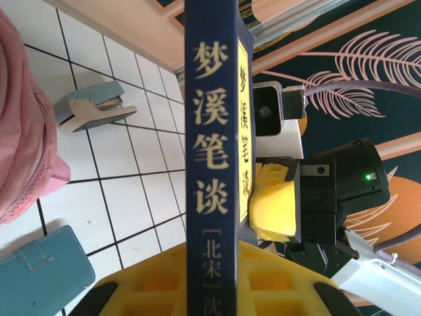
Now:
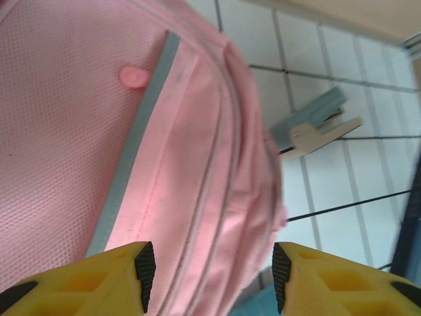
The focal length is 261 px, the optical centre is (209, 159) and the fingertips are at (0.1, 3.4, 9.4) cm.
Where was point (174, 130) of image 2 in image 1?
out of view
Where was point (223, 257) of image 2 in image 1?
out of view
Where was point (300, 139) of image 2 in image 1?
[79, 109]
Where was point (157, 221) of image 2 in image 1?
out of view
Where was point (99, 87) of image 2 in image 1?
out of view
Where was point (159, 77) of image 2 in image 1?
out of view
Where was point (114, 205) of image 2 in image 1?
out of view
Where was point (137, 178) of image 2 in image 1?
out of view
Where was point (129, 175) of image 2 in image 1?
out of view
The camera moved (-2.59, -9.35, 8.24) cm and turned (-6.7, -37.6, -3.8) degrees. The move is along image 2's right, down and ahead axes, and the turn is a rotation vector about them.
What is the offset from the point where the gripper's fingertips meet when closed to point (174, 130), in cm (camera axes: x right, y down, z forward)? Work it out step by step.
In image 1: out of view, so can't triangulate
Depth by eye ~ 17.4 cm
Right of the camera = (x - centre x) * depth / focal length = (174 - 209) * 17.4 / 261 = -2.3 cm
Down from the camera = (y - centre y) * depth / focal length = (130 - 159) * 17.4 / 261 = -1.9 cm
From the fingertips = (right, down, depth) - fingertips = (-2.3, -1.9, 17.4) - (0.1, 3.4, 9.4) = (-2.4, -5.3, 8.0) cm
Between the fingers? no
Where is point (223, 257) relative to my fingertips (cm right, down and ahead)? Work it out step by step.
In image 1: out of view, so can't triangulate
Depth by eye ~ 19.9 cm
Right of the camera = (x - centre x) * depth / focal length = (223 - 209) * 19.9 / 261 = 1.1 cm
Down from the camera = (y - centre y) * depth / focal length = (257 - 159) * 19.9 / 261 = 7.5 cm
From the fingertips = (right, down, depth) - fingertips = (1.1, 7.5, 19.9) - (0.1, 3.4, 9.4) = (1.0, 4.1, 10.5) cm
Between the fingers? no
